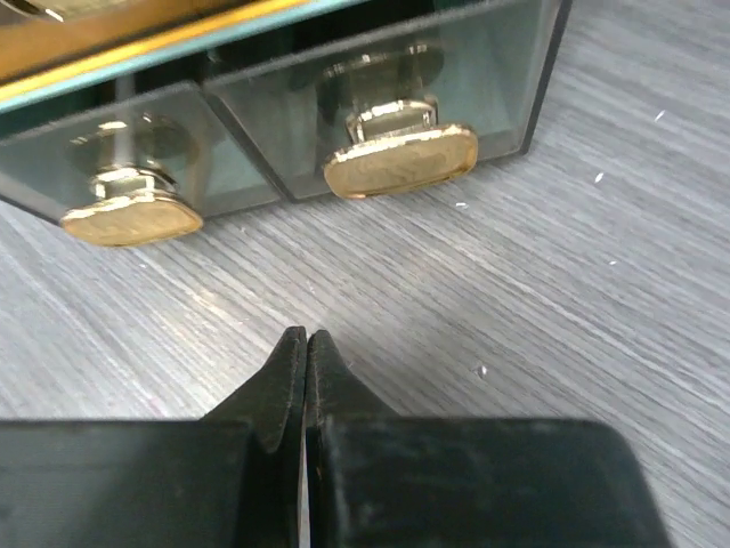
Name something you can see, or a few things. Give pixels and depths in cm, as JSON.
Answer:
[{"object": "shiny gold oval knob", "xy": [399, 160], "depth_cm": 11.8}]

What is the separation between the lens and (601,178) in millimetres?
161

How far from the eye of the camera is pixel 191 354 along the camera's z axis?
6.67 inches

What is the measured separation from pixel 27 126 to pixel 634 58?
18.6 centimetres

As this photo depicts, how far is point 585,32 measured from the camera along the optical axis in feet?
0.577

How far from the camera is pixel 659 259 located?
15.2 centimetres

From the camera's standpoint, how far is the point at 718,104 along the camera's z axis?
0.529 feet

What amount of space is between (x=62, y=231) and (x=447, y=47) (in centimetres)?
17.1

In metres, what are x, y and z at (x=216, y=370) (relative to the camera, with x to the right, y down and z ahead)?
(-0.052, 0.033, 0.166)

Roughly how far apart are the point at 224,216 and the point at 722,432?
16.2 centimetres

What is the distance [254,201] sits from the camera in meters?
0.168

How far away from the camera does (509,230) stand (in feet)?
0.532

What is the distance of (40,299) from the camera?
0.615 ft

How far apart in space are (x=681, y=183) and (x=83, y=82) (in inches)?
6.65

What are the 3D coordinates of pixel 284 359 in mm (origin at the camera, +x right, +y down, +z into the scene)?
(-19, 20, 113)

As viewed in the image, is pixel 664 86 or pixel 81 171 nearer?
pixel 81 171

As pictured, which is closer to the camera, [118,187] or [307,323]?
[118,187]

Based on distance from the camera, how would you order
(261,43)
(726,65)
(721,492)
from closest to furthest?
(261,43)
(721,492)
(726,65)
